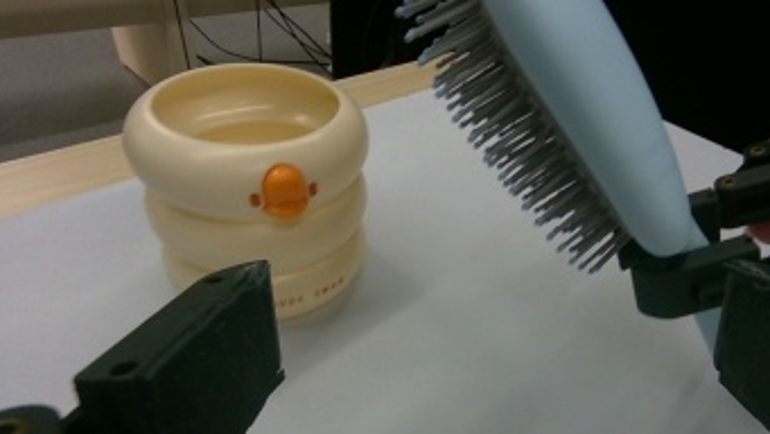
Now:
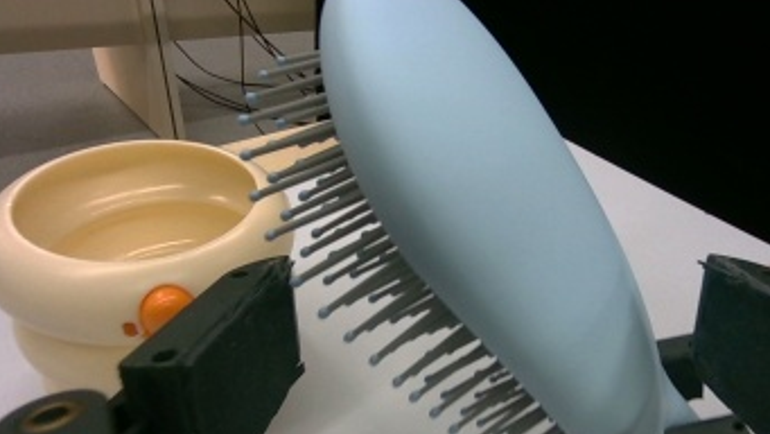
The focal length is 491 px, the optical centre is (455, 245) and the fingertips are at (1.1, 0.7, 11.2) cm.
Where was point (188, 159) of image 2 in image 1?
[275, 81]
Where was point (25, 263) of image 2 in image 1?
[165, 145]
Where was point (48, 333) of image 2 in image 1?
[184, 206]
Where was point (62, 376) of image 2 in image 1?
[191, 252]
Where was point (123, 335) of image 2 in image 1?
[249, 206]
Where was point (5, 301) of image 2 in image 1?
[148, 177]
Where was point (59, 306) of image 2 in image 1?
[199, 181]
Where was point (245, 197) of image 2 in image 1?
[325, 113]
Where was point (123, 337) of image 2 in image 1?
[249, 209]
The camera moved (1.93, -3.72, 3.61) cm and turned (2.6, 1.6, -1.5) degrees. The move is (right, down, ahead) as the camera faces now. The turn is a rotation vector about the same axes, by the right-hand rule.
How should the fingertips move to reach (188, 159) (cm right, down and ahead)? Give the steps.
Same point in image 1: (275, 81)
Lens distortion: small
With the camera's turn undone = (275, 81) rotated by (-2.6, -1.6, 1.5) degrees = (266, 99)
Disparity in x = 266 − 188 = 78 px
Pixels from centre = 266 − 455 = -189 px
Depth = (focal length × move right − pixels from centre × move ahead) ÷ disparity = (491 × 1.93 − (-189) × 3.61) ÷ 78 = (947.63 − (-682.29)) ÷ 78 = 1629.92 ÷ 78 = 20.9 cm
Right of the camera = (x − centre x) × depth ÷ focal length = (188 − 455) × 20.9 ÷ 491 = -11.4 cm
Down from the camera = (y − centre y) × depth ÷ focal length = (159 − 245) × 20.9 ÷ 491 = -3.7 cm
From the fingertips = (right, down, depth) − fingertips = (-11.4, -3.7, 20.9) − (1.1, 0.7, 11.2) = (-12.5, -4.4, 9.7) cm
Would the fingertips close on that exact spot? no
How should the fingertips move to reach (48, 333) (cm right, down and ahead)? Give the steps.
Same point in image 1: (184, 206)
Lens distortion: small
With the camera's turn undone = (184, 206) rotated by (-2.6, -1.6, 1.5) degrees = (168, 221)
Disparity in x = 168 − 48 = 120 px
Pixels from centre = 168 − 455 = -287 px
Depth = (focal length × move right − pixels from centre × move ahead) ÷ disparity = (491 × 1.93 − (-287) × 3.61) ÷ 120 = (947.63 − (-1036.07)) ÷ 120 = 1983.7 ÷ 120 = 16.5 cm
Right of the camera ≈ -13.9 cm
Down from the camera ≈ 3.0 cm
From the fingertips = (right, down, depth) − fingertips = (-13.9, 3.0, 16.5) − (1.1, 0.7, 11.2) = (-15.0, 2.3, 5.3) cm
Would the fingertips close on that exact spot? no
